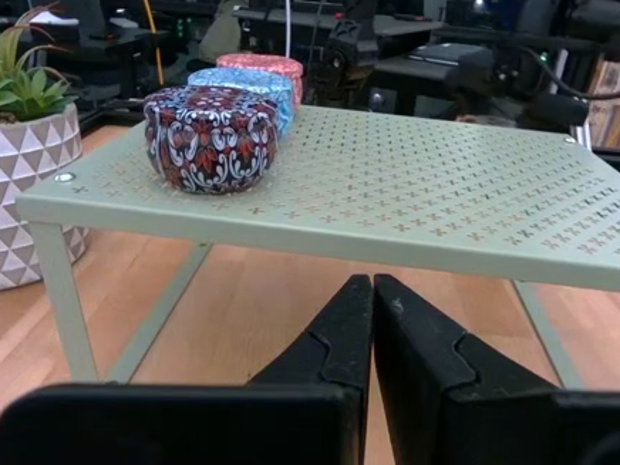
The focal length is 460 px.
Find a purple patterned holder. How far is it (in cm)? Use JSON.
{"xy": [212, 123], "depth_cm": 18.2}
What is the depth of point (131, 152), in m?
0.239
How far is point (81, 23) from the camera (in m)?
1.907
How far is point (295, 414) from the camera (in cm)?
3.5
